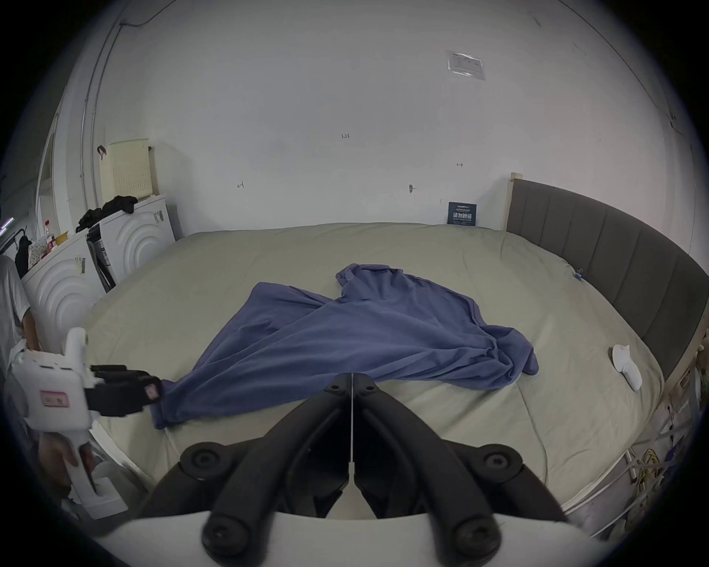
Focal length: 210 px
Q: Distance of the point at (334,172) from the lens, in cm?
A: 100.5 centimeters
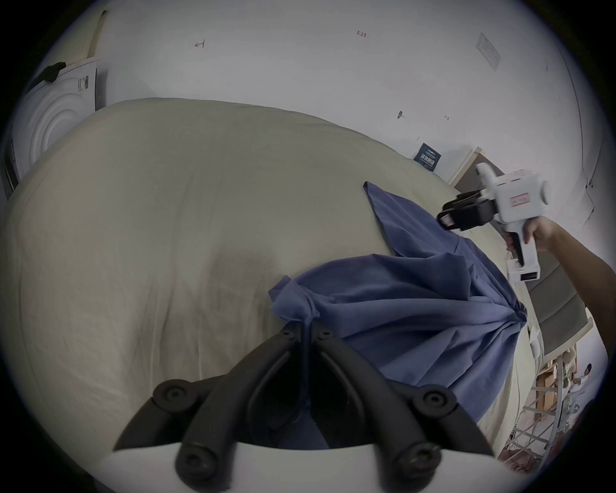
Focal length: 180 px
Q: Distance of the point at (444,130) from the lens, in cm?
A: 69.3 centimeters
